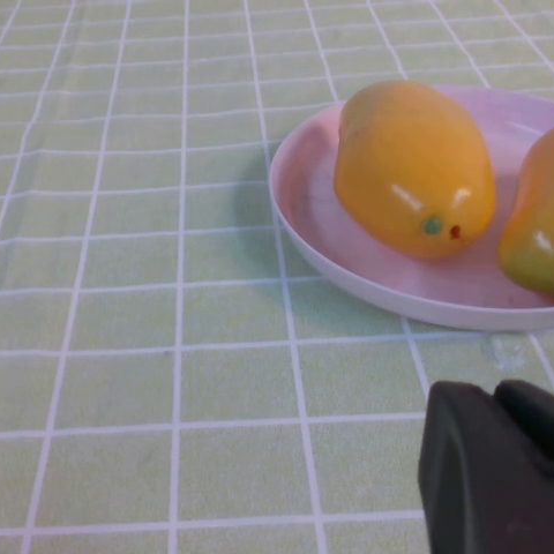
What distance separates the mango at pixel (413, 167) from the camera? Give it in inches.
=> 11.4 in
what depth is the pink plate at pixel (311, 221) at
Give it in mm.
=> 352 mm
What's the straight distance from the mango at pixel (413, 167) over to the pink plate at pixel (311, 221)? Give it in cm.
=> 7.3 cm
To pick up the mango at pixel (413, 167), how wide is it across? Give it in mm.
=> 65 mm
